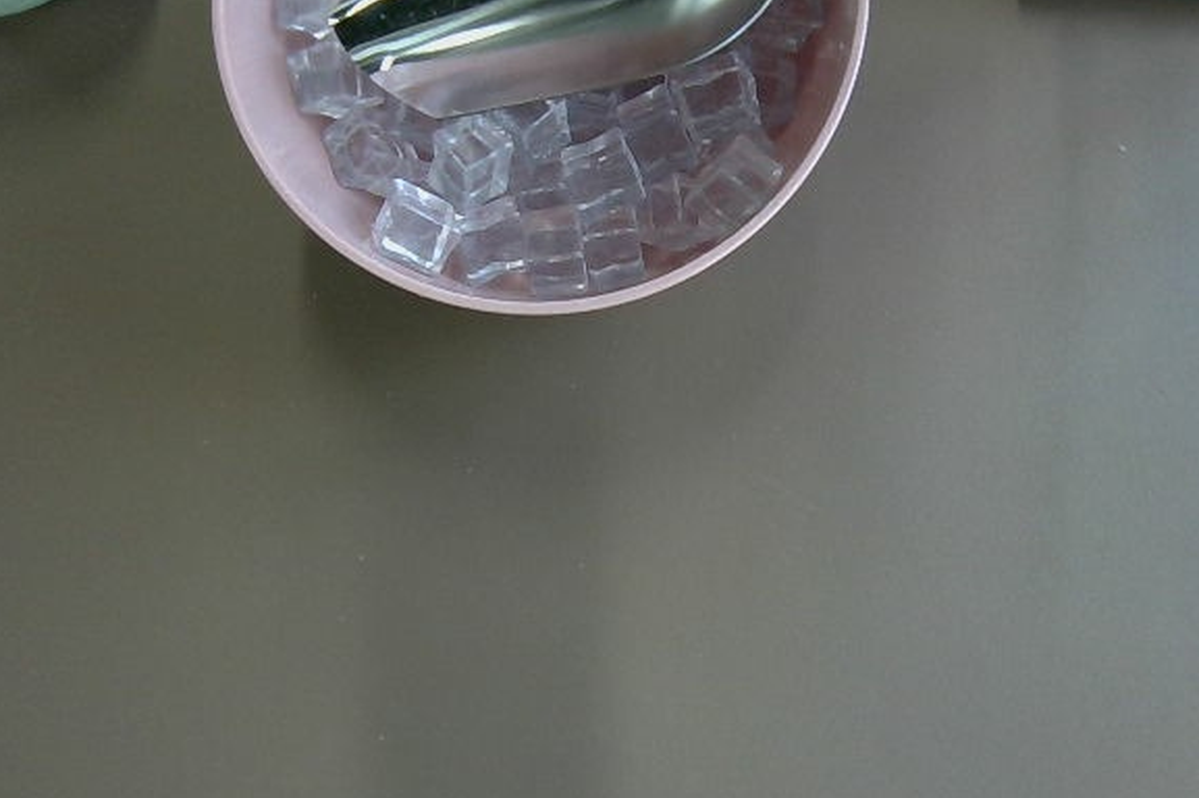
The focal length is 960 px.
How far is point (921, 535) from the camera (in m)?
0.37
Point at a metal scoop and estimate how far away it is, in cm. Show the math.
Location: (466, 17)
Opposite edges: (331, 20), (751, 20)
Span in pixels = 751 - 331 = 420 px
Actual span: about 13.0 cm
Depth = focal length * actual span / span in pixels = 960 * 13.0 / 420 = 29.7 cm
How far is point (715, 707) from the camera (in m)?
0.37
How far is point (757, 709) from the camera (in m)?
0.36
